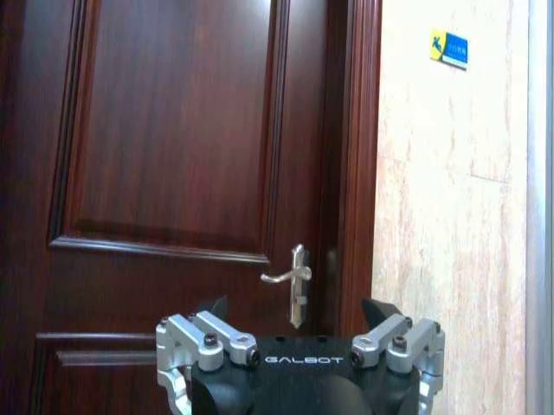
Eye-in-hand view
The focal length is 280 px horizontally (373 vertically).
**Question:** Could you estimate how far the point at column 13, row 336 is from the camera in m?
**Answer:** The scene depth at the point at column 13, row 336 is 0.498 m.

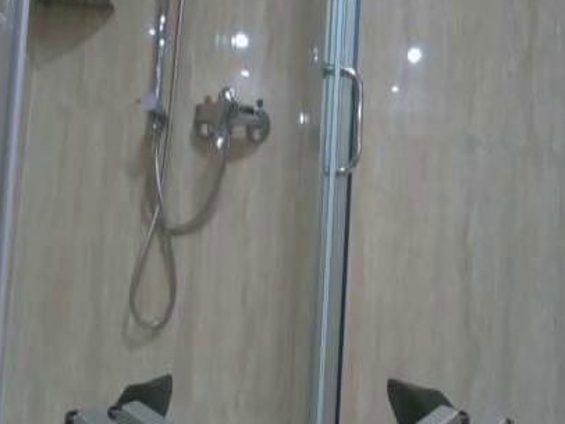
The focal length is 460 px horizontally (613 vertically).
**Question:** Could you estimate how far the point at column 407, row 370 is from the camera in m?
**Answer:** The scene depth at the point at column 407, row 370 is 1.183 m.

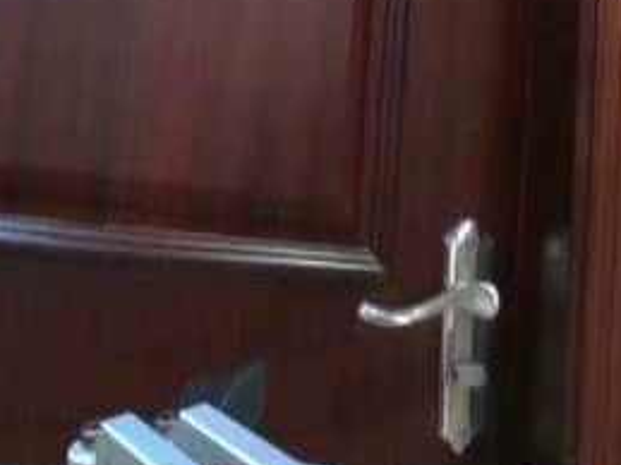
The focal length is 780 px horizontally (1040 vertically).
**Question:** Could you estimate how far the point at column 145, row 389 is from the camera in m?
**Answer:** The scene depth at the point at column 145, row 389 is 0.615 m.

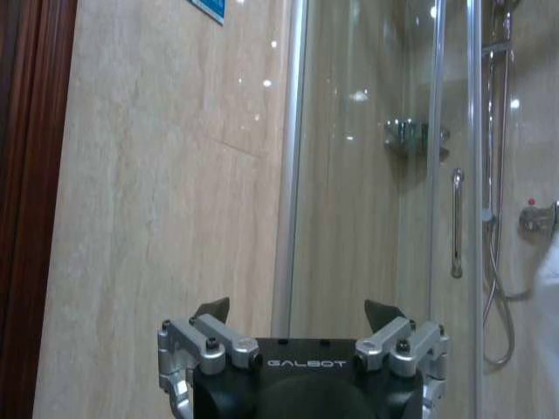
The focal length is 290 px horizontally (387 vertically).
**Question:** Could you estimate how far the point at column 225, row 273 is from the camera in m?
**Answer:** The scene depth at the point at column 225, row 273 is 0.658 m.

